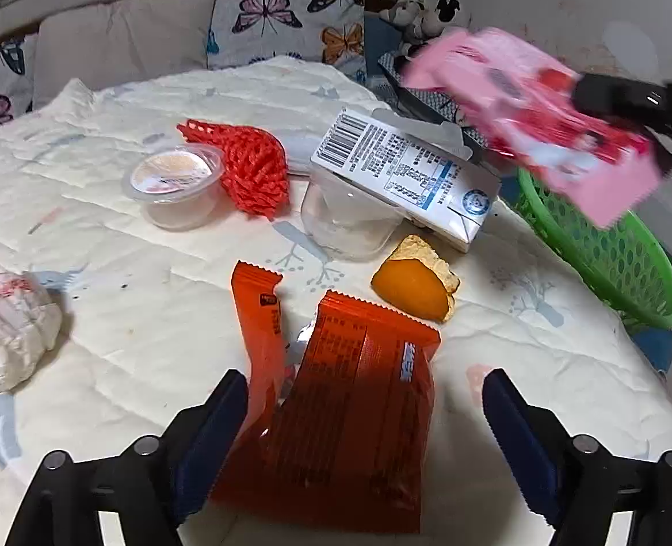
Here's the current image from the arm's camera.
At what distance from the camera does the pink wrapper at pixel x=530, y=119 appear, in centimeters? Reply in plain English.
From where the picture was taken, the pink wrapper at pixel x=530, y=119 is about 12.0cm away.
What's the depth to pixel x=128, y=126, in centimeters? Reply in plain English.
Pixel x=128, y=126 lies at roughly 30.5cm from the camera.
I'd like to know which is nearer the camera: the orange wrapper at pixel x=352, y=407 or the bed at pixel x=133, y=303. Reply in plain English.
Depth-wise, of the orange wrapper at pixel x=352, y=407 and the bed at pixel x=133, y=303, the nearer is the orange wrapper.
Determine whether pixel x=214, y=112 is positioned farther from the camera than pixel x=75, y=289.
Yes.
